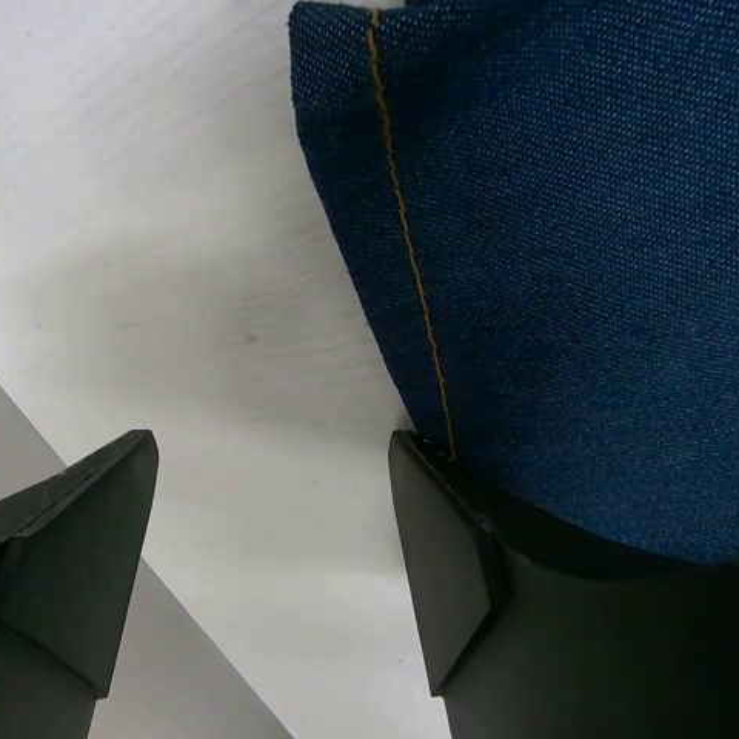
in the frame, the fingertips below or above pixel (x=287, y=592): above
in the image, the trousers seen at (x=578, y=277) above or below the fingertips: above
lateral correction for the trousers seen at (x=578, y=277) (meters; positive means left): -0.055
